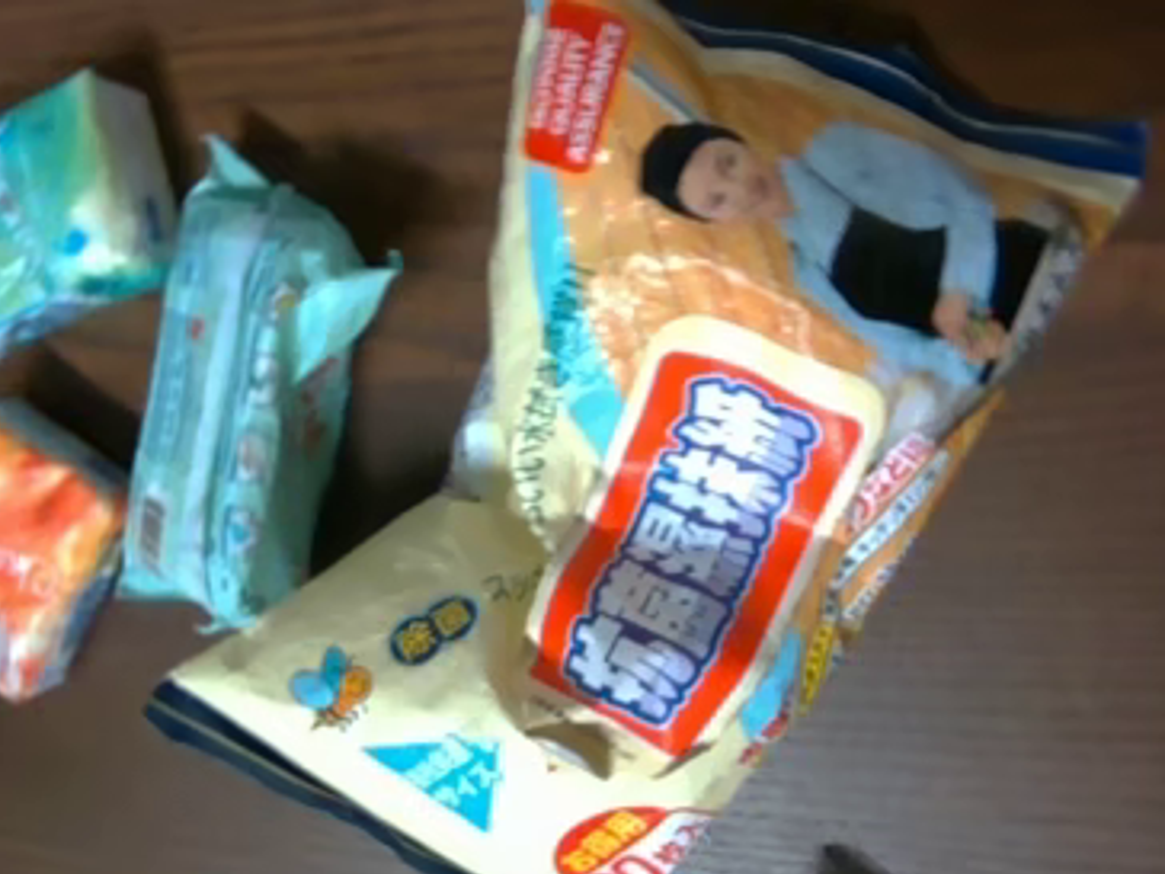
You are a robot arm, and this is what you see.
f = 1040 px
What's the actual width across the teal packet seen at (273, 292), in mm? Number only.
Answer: 50
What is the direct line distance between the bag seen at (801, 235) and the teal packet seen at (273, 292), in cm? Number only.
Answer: 11.1
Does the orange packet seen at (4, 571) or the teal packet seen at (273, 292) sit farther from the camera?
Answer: orange packet
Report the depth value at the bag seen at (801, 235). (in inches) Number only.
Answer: 7.3
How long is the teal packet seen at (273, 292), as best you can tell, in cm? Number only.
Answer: 10.4
